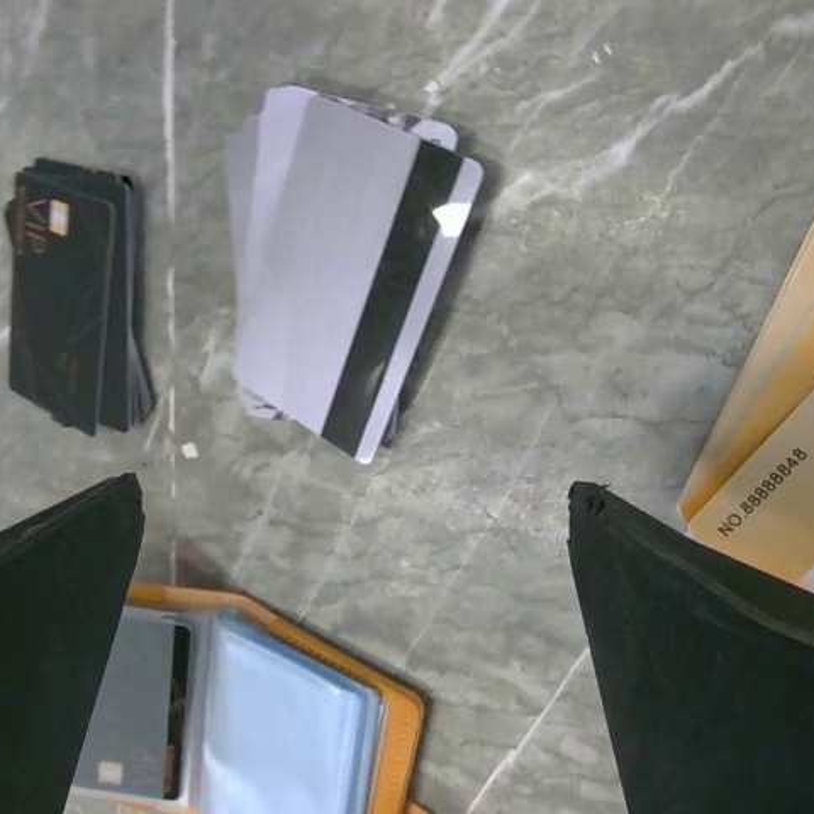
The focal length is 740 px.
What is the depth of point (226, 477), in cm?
24.7
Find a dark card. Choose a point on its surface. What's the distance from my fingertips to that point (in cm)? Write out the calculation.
Where the fingertips would meet: at (349, 496), depth ≈ 14.9 cm
Dark card: at (61, 221), depth ≈ 25.5 cm
Forward = object depth - fingertip depth = 25.5 - 14.9 = 10.6 cm
Right of the fingertips ≈ -10.4 cm
Down from the fingertips ≈ -8.2 cm
Total distance = √(forward² + right² + down²) = √(10.6² + (-10.4)² + (-8.2)²) = 17.0 cm
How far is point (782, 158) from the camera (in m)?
0.145
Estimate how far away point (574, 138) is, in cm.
16.5
